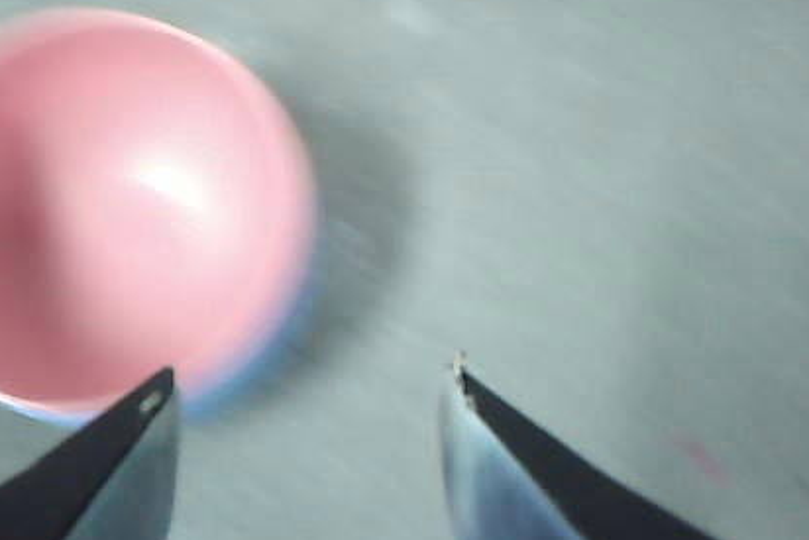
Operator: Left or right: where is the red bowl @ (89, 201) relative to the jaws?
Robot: left
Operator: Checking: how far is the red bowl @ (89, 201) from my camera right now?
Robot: ~39.5 centimeters
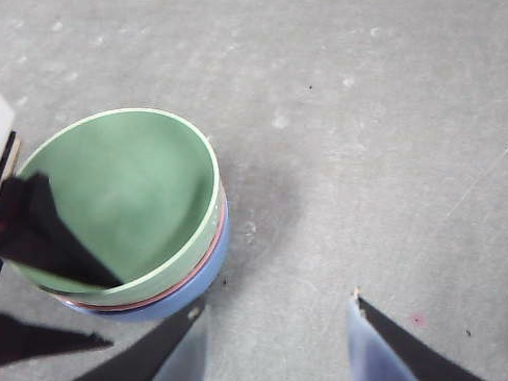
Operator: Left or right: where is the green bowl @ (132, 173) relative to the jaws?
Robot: left
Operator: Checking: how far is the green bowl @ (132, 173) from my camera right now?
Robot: ~36.5 centimeters
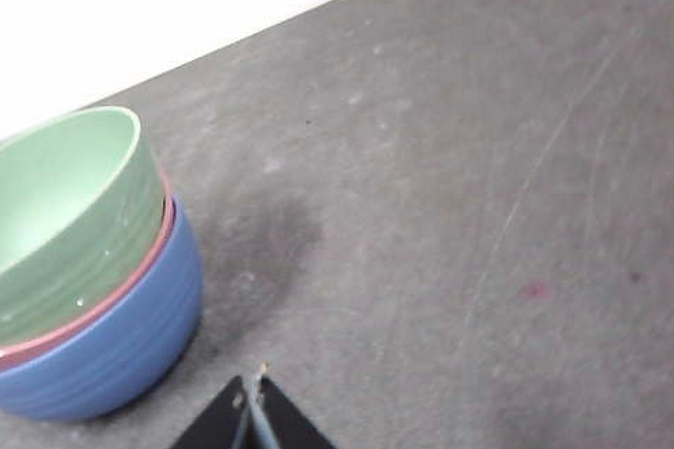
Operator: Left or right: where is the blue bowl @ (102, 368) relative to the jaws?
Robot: left
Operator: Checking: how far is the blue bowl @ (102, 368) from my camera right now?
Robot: ~28.4 centimeters
